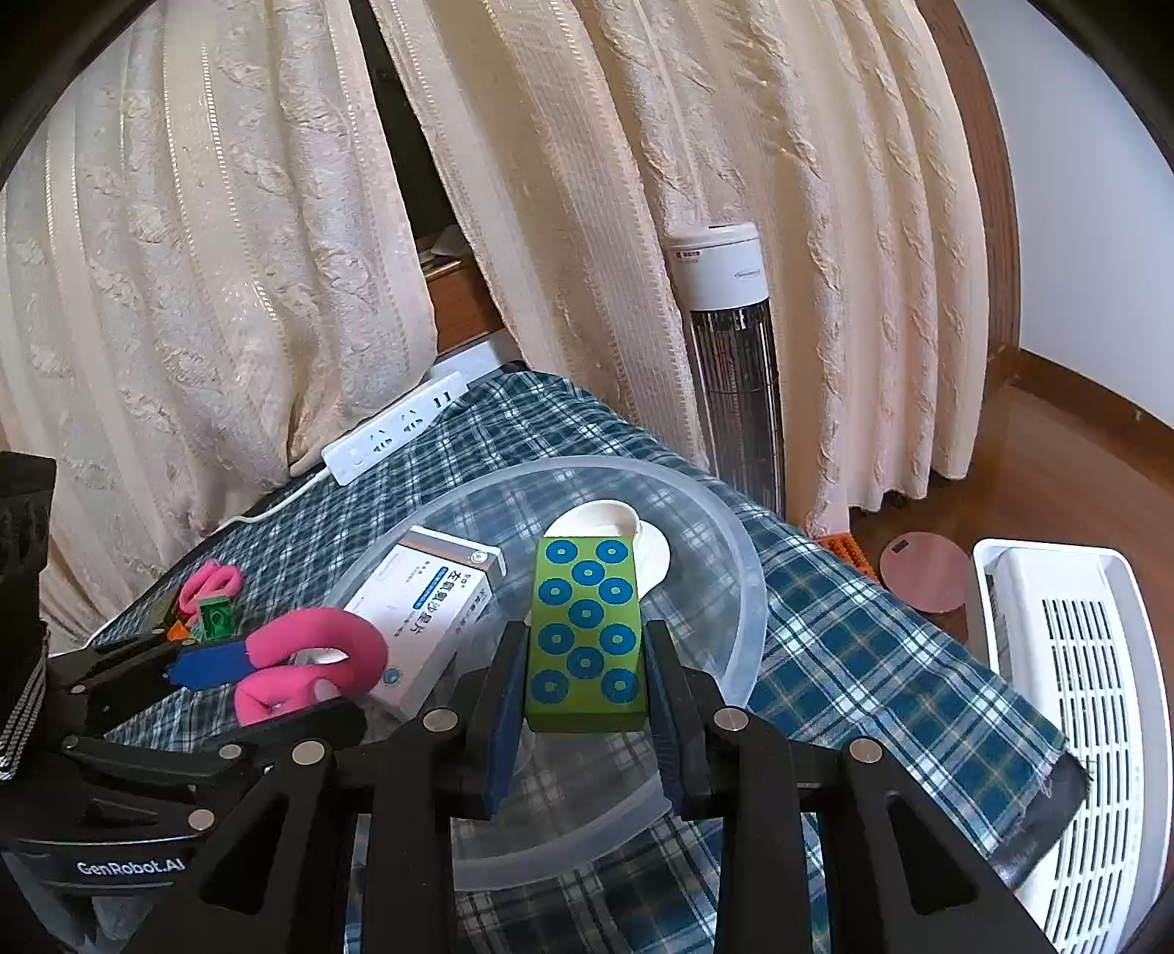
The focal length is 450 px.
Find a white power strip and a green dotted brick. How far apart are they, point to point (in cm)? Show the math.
White power strip: at (376, 439), depth ≈ 45.6 cm
Green dotted brick: at (585, 671), depth ≈ 10.9 cm
Difference across the image ≈ 26.5 cm
Depth difference = 45.6 − 10.9 = 34.7 cm
Distance = √(difference across the image² + depth difference²) = √(26.5² + 34.7²) = 43.7 cm
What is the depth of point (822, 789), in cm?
6.2
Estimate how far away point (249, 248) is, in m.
0.35
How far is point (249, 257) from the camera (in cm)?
35.6
